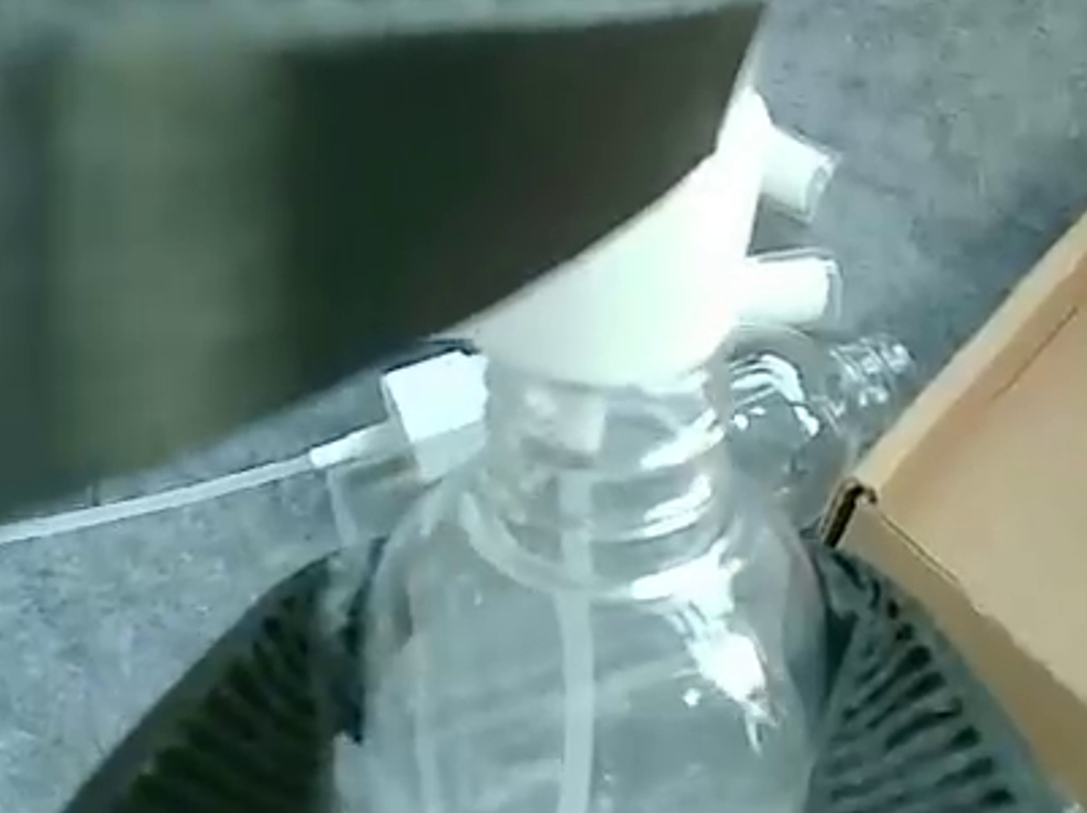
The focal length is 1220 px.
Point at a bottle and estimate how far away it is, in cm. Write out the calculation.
Location: (595, 616)
Edges: (367, 673), (820, 679)
Size in pixels = √((820 − 367)² + (679 − 673)²) = 453 px
Real size ≈ 3.9 cm
Depth = focal length × real size / size in pixels = 1220 × 3.9 / 453 = 10.5 cm
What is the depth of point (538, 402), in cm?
9.4
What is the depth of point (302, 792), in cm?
8.9
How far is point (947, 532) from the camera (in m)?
0.247
